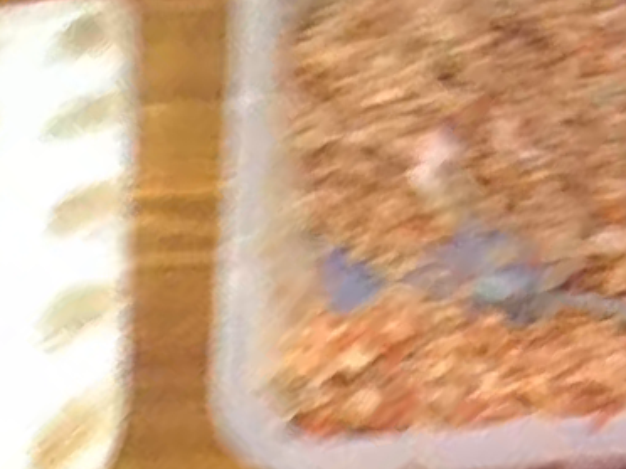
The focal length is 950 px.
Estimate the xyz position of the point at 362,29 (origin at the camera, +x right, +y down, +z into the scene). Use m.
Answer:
(0.031, -0.121, 0.567)

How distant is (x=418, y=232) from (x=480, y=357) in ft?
0.441

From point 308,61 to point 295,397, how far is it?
8.01 inches

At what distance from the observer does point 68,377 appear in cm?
52.1

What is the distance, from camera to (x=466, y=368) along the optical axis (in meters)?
0.413

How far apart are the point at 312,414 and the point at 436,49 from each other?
9.15 inches

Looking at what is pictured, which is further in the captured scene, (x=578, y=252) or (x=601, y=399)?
(x=578, y=252)

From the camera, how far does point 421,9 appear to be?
1.825 ft

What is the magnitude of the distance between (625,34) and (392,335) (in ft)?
0.808

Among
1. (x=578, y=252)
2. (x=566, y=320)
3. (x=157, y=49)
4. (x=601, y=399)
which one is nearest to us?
(x=601, y=399)

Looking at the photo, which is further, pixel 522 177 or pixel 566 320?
pixel 522 177

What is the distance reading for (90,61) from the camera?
0.674 m

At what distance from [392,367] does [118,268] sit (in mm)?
206

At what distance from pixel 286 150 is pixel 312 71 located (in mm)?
46

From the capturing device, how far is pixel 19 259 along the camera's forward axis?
1.906 feet

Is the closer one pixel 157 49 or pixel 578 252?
pixel 578 252

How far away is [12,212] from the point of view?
607mm

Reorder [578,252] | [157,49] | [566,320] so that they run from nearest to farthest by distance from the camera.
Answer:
[566,320]
[578,252]
[157,49]

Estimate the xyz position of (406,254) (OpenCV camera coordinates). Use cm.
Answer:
(5.4, 1.2, 53.7)

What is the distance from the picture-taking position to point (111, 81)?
662 millimetres

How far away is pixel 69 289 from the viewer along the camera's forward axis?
1.839 ft

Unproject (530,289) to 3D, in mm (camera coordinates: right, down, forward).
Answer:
(121, 31, 511)

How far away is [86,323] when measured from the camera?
54.3cm
